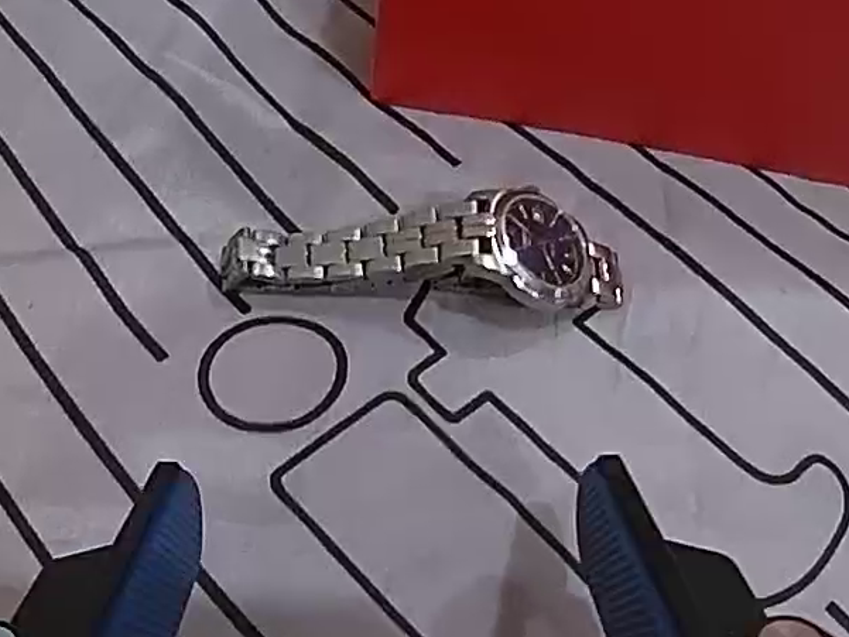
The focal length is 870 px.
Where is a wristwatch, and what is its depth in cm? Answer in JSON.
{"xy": [520, 245], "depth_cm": 15.6}
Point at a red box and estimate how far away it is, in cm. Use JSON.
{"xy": [716, 16], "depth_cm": 15.9}
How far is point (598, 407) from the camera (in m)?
0.153
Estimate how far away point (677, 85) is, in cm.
17.6
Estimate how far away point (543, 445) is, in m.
0.148
